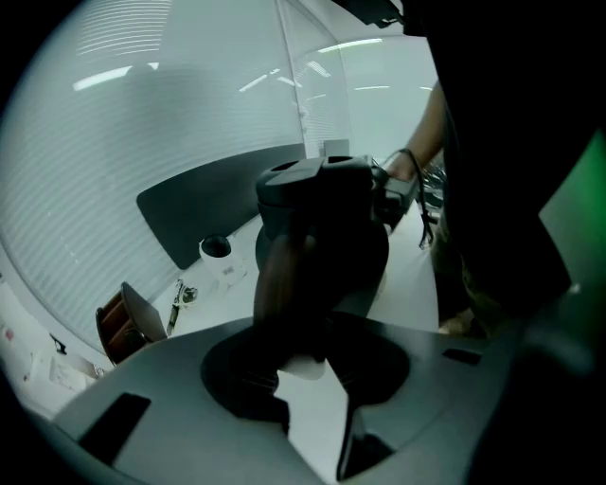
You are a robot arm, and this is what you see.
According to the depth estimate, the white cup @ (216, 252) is 0.27 m from the camera.
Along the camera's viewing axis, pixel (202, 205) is 0.36 m out.
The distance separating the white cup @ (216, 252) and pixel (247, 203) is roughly 0.30 m.
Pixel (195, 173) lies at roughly 0.32 m from the camera.
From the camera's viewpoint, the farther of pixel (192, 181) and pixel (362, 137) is pixel (362, 137).
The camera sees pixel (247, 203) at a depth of 0.51 m.
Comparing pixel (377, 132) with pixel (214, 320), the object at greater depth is pixel (377, 132).
